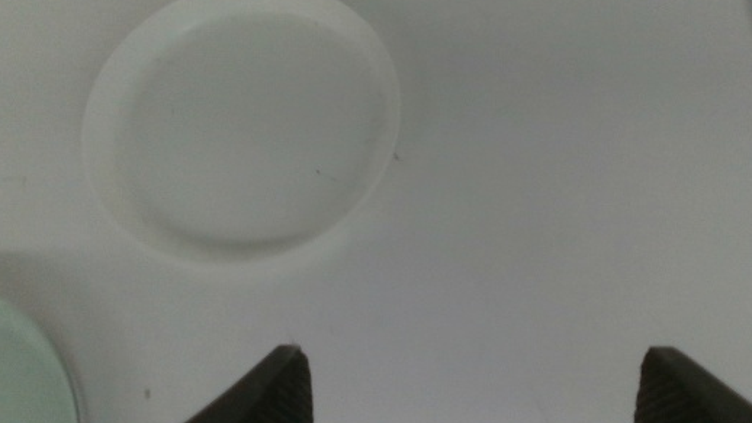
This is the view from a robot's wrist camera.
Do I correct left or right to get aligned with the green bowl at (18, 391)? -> left
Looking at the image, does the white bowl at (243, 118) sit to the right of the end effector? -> no
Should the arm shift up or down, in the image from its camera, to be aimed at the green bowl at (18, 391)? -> down
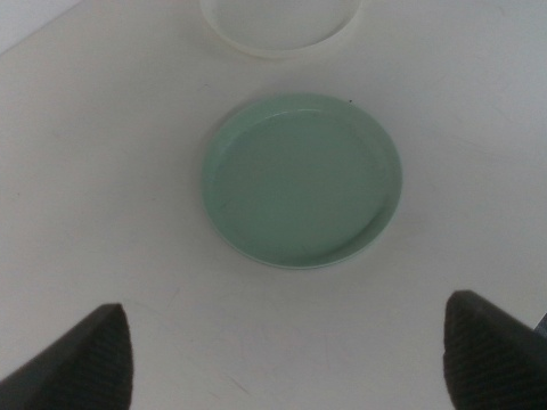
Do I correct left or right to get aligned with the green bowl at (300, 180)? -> right
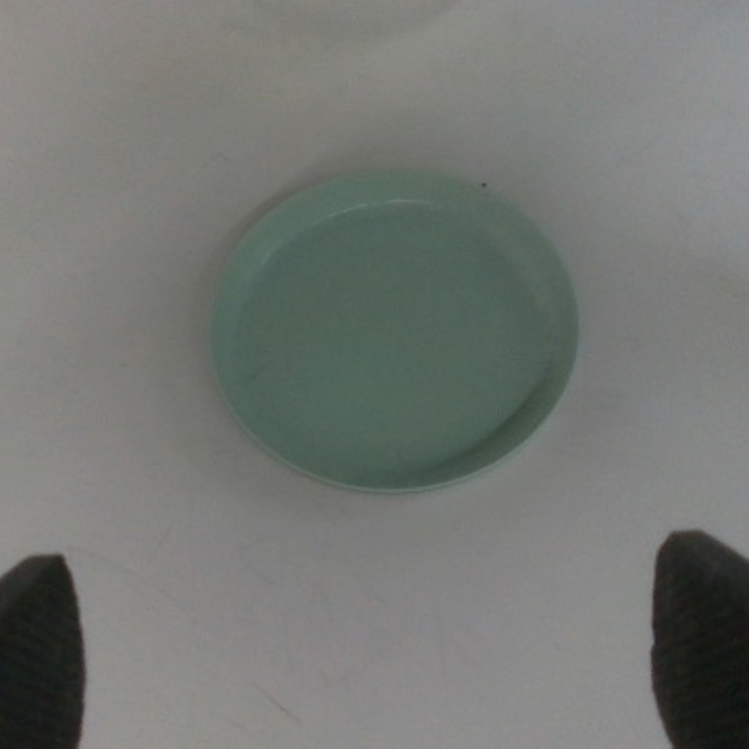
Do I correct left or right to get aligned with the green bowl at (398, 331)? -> right
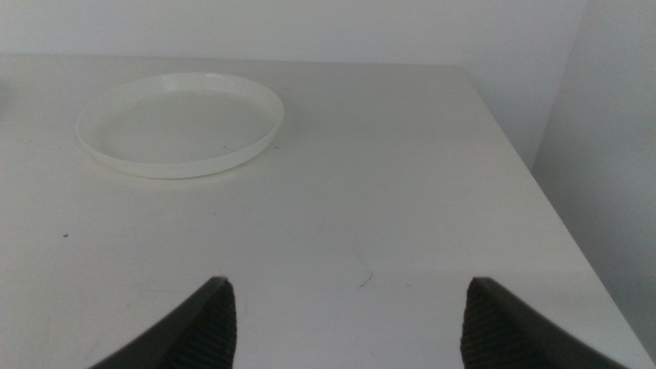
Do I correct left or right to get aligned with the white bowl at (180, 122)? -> left
